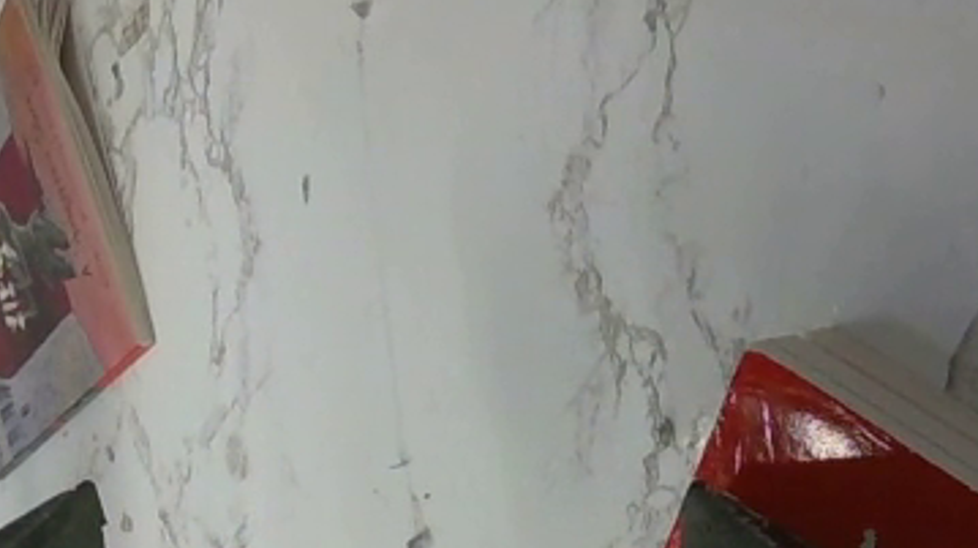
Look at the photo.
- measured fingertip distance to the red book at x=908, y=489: 66mm
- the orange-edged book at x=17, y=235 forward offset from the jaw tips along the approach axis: 218mm
